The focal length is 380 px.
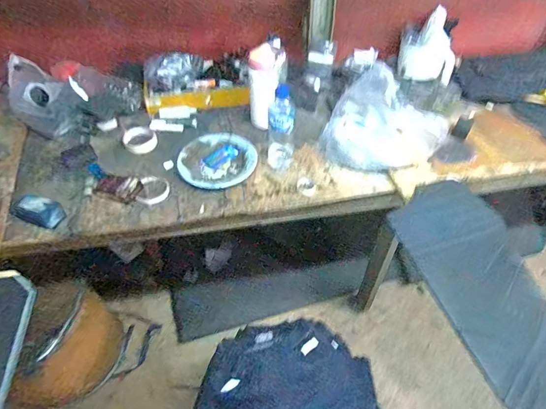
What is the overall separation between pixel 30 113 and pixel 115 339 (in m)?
0.859

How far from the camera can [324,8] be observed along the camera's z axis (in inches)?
42.62

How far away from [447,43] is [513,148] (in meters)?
0.415

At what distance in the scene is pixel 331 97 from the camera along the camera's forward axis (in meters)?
1.160

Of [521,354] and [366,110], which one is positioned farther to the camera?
[366,110]

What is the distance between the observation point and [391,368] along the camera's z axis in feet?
4.728

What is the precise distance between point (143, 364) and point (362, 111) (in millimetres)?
1223

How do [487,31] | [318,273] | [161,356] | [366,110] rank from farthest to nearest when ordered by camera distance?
[318,273] → [161,356] → [487,31] → [366,110]

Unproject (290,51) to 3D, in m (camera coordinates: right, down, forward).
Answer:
(0.055, -0.470, 1.151)

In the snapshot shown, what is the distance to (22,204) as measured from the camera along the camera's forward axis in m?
0.825

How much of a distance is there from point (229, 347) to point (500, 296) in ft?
2.396

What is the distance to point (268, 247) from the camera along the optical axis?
1654 mm

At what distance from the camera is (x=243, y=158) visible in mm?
987

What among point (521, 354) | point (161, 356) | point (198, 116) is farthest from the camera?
point (161, 356)

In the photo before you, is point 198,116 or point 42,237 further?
point 198,116

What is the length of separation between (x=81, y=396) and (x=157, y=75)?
3.641ft

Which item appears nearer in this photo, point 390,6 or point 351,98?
point 351,98

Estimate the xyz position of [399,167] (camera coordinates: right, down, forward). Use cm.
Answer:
(33.5, -9.8, 96.4)

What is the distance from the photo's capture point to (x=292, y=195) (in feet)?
3.059

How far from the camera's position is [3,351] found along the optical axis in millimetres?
647

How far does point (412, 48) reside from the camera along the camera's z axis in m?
1.262

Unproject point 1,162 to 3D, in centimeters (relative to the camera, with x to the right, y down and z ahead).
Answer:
(-62.2, -9.6, 93.0)

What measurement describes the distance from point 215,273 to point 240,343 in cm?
56.3
